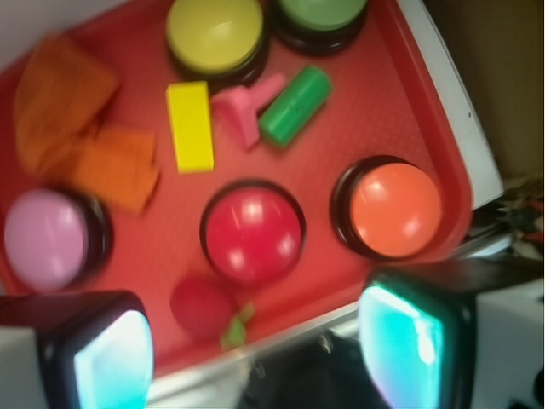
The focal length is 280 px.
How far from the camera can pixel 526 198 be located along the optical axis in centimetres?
22.8

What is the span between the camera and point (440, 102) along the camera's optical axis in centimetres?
22.8

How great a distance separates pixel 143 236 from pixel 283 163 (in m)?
0.134

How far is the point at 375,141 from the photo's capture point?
0.241m

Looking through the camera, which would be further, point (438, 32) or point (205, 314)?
point (438, 32)

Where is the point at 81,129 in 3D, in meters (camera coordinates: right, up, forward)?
(-0.139, 0.062, 0.213)

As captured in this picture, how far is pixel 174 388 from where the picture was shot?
0.239 m

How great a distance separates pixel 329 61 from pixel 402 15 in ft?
0.238

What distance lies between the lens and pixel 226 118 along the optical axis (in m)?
0.218

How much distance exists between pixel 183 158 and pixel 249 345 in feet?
0.542

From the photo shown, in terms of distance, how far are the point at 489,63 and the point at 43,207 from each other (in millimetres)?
388

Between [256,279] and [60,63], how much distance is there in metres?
0.227

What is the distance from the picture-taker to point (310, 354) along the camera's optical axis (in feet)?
0.741

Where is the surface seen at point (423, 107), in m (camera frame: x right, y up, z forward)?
(0.142, 0.087, 0.234)

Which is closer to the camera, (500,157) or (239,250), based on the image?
(239,250)

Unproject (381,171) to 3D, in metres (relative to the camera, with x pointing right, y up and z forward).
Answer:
(0.092, 0.028, 0.209)

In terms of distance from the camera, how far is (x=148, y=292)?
23.8 centimetres

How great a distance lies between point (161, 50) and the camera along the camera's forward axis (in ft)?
0.764

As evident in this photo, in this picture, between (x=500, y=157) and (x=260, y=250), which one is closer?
(x=260, y=250)

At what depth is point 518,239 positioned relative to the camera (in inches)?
9.00
